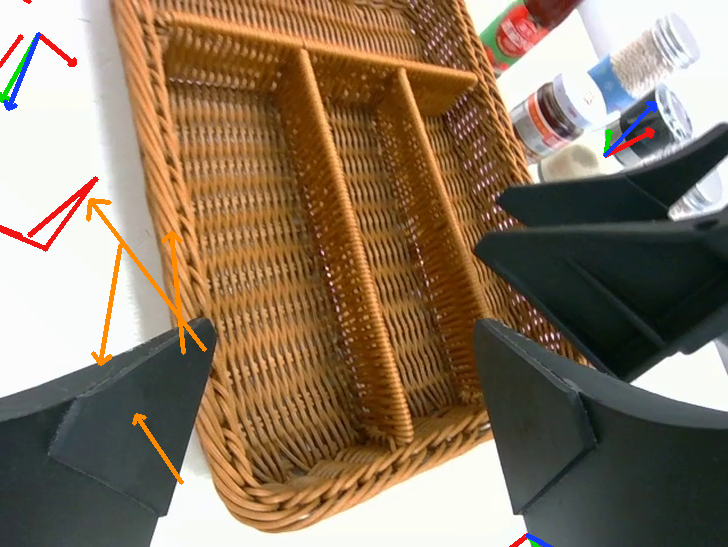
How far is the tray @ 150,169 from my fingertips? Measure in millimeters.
Approx. 135 millimetres.

